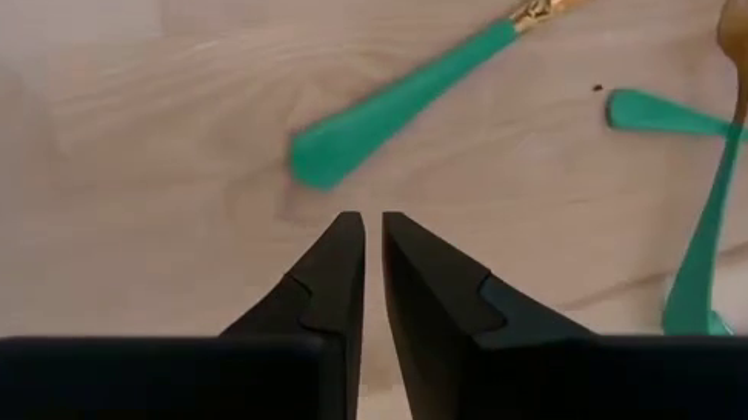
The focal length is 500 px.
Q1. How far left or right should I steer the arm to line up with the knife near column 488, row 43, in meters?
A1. The off-center distance of the knife near column 488, row 43 from the gripper centerline is 0.053 metres to the right.

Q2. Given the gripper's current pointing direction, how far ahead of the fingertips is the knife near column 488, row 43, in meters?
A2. The axial distance from the jaws to the knife near column 488, row 43 is 0.097 metres.

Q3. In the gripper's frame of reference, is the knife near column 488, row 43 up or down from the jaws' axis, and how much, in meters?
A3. The up/down move of the end effector in its own frame that lines it up with the knife near column 488, row 43 is 0.028 metres up.

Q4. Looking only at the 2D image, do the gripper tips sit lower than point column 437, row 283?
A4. No.

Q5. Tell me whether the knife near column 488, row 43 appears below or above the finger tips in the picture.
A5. In the picture, the knife near column 488, row 43 is above the finger tips.

